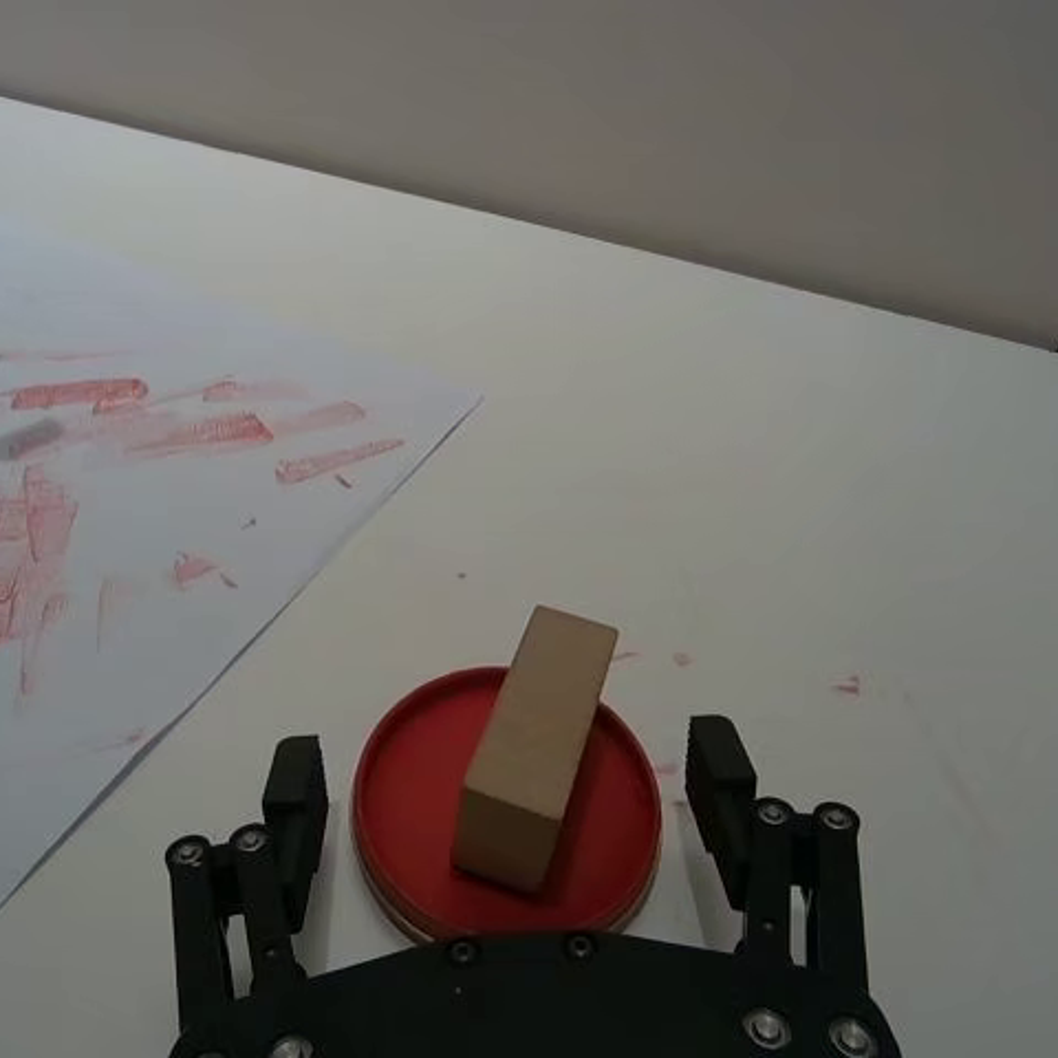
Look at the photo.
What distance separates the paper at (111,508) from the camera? Roughly 24 cm
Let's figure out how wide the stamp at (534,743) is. Roughly 2 cm
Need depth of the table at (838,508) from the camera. Roughly 27 cm
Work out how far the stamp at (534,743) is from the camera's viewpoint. Roughly 15 cm
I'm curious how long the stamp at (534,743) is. Roughly 5 cm
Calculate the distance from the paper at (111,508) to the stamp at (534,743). Roughly 15 cm
